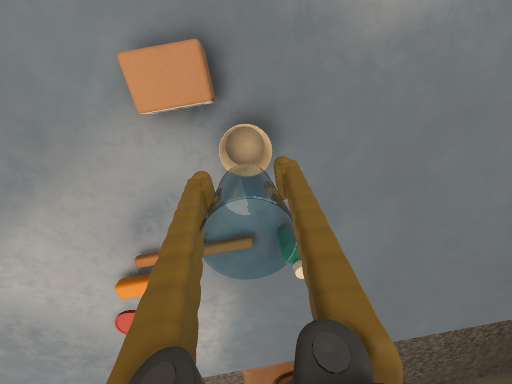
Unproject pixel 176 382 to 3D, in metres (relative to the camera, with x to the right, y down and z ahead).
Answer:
(-0.020, 0.048, 0.050)

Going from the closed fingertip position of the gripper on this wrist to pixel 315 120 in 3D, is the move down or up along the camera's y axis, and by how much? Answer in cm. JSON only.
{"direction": "up", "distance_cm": 13.5}

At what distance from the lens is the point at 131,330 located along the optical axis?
6.9cm

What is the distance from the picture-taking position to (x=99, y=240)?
47.6cm

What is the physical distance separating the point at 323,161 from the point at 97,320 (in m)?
0.77

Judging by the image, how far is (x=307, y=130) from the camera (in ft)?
1.36

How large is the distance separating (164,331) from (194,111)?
1.272 ft

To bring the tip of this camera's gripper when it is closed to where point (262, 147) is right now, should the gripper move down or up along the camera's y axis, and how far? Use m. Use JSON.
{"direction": "up", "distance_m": 0.082}

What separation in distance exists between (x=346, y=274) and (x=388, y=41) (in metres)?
0.47

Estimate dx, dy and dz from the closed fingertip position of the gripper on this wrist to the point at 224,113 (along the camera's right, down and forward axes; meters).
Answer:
(-0.048, -0.143, 0.156)

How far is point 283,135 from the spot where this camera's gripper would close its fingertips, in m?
0.22

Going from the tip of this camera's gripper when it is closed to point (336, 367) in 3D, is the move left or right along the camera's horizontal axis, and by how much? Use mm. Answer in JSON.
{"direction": "right", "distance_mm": 33}

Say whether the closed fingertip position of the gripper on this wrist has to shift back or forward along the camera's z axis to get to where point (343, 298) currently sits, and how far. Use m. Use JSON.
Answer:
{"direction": "back", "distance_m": 0.166}

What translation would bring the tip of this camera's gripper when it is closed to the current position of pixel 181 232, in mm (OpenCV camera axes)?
(-33, 39, -108)

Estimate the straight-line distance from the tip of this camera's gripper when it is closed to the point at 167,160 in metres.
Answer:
0.26

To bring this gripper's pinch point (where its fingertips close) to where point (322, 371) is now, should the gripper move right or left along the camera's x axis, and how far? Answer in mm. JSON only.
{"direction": "right", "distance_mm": 30}

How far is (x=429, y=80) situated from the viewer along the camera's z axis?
15.52 inches

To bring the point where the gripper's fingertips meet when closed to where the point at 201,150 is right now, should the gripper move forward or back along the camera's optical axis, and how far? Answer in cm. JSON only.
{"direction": "forward", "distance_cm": 18.0}

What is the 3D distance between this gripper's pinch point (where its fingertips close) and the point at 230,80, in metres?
0.24

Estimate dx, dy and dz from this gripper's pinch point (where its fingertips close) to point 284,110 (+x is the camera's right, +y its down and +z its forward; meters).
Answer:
(0.071, -0.151, 0.162)
